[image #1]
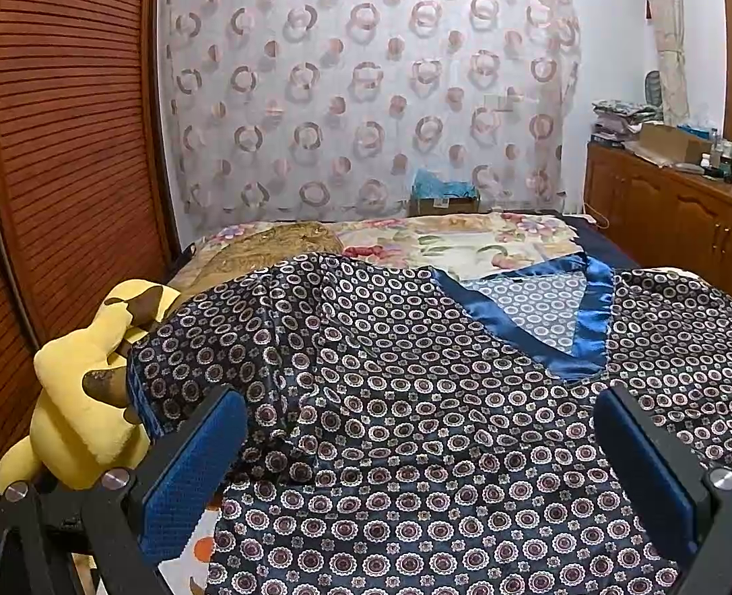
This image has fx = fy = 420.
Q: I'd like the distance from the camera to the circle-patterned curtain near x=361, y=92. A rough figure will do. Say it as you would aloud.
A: one hundred eighty-seven centimetres
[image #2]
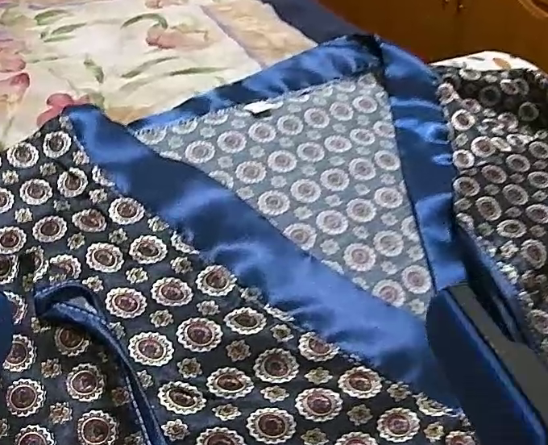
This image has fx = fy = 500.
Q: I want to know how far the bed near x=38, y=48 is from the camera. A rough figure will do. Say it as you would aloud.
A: eighty-one centimetres
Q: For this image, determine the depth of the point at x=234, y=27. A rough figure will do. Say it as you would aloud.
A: ninety-seven centimetres
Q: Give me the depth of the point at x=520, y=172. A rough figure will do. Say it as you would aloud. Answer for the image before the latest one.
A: two hundred two centimetres
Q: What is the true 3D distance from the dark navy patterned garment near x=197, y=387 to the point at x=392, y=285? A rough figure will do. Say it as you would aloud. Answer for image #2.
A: ten centimetres
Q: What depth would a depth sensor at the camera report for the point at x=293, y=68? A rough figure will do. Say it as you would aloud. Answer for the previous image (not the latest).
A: one hundred eighty-one centimetres
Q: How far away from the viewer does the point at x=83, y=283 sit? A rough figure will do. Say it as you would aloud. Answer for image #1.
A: eighty centimetres
